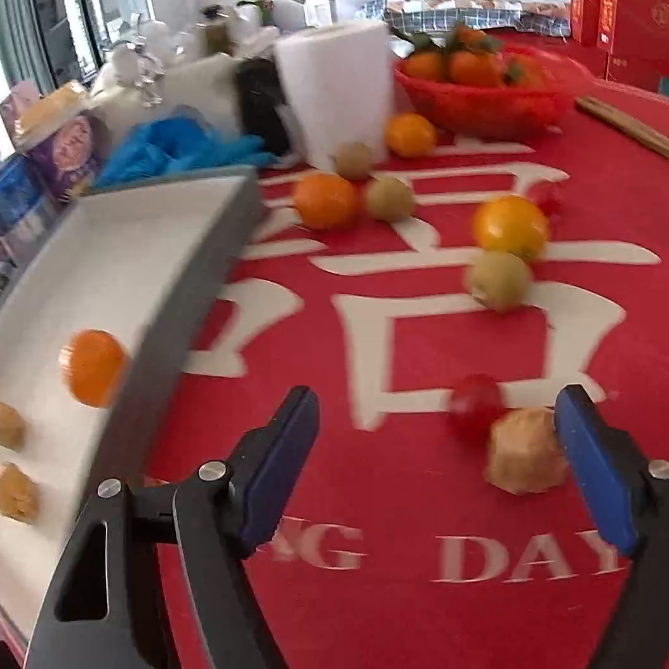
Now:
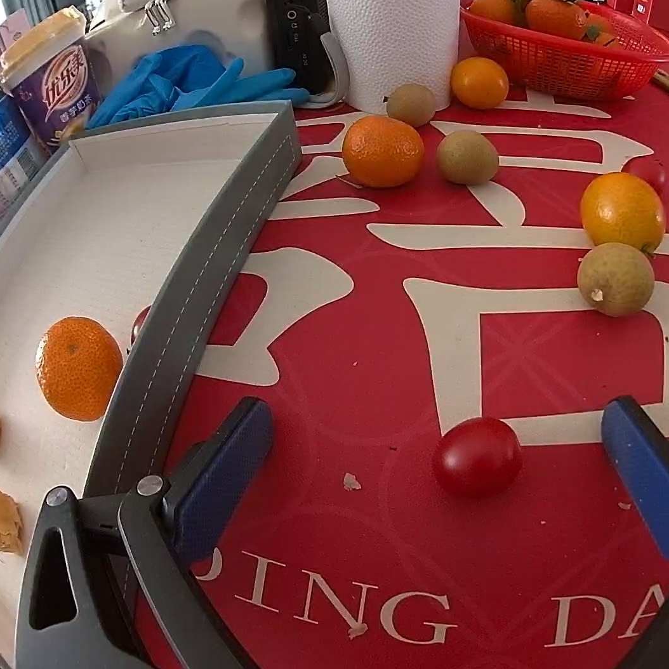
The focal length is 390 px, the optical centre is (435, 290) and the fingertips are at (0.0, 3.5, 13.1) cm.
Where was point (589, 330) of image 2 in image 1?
[483, 325]
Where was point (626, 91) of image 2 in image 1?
[548, 125]
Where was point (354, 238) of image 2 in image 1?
[301, 268]
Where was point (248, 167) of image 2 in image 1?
[220, 219]
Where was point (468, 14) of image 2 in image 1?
[402, 77]
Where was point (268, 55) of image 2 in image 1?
[239, 124]
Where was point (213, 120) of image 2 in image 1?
[194, 183]
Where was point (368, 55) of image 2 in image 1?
[317, 121]
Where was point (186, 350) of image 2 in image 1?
[174, 355]
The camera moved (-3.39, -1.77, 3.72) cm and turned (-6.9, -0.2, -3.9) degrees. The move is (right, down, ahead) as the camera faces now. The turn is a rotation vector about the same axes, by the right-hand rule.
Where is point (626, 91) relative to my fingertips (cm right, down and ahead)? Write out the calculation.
In image 1: (548, 125)
Lens distortion: too large to triangulate
Estimated depth: about 21.8 cm
Right of the camera: about 13.0 cm
Down from the camera: about -13.5 cm
Offset = (right, down, depth) - fingertips = (13.0, -13.5, 21.8) - (0.0, 3.5, 13.1) = (13.0, -17.0, 8.7) cm
Between the fingers? no
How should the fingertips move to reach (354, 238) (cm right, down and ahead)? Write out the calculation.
In image 1: (301, 268)
Lens distortion: too large to triangulate
Estimated depth: about 15.4 cm
Right of the camera = (x - centre x) * depth / focal length = (354 - 435) * 15.4 / 390 = -3.2 cm
Down from the camera = (y - centre y) * depth / focal length = (238 - 290) * 15.4 / 390 = -2.1 cm
Offset = (right, down, depth) - fingertips = (-3.2, -2.1, 15.4) - (0.0, 3.5, 13.1) = (-3.2, -5.6, 2.3) cm
Between the fingers? no
